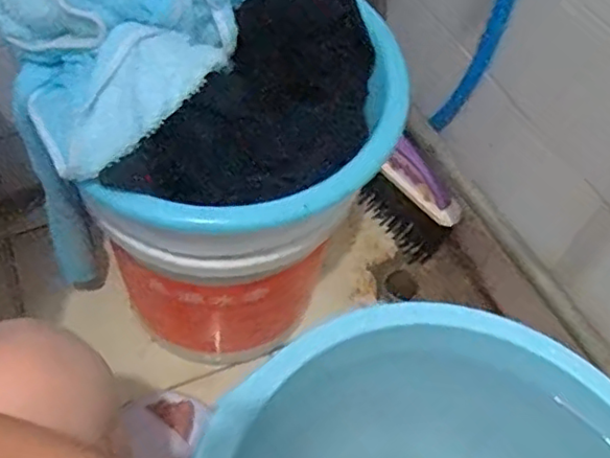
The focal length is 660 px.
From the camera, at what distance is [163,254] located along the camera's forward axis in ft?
1.965

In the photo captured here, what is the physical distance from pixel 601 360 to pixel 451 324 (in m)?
0.285

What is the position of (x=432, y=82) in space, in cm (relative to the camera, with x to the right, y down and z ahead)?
(16.6, -19.8, 89.1)

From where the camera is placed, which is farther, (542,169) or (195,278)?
(542,169)

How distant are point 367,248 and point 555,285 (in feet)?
0.958

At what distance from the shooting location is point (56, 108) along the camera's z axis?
20.45 inches

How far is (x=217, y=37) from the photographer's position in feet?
1.861

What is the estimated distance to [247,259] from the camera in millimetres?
613

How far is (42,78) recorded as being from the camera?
21.30 inches

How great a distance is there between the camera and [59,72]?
53.7 cm

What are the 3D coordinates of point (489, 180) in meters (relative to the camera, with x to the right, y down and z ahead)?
(0.219, -0.062, 0.835)

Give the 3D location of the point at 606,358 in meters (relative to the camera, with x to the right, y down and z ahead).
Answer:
(0.299, 0.126, 0.728)

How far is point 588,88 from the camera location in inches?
26.78

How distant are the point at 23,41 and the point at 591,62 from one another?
53.3cm

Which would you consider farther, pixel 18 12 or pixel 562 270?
pixel 562 270

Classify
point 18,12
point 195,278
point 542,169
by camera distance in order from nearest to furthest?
point 18,12
point 195,278
point 542,169

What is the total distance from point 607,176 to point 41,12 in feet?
1.832

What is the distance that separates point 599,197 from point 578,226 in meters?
0.042

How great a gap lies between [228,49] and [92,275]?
0.424m

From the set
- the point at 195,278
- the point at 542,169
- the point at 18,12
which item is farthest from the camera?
the point at 542,169

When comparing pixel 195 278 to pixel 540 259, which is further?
pixel 540 259

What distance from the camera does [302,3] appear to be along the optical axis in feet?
1.934

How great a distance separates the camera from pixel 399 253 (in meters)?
0.998
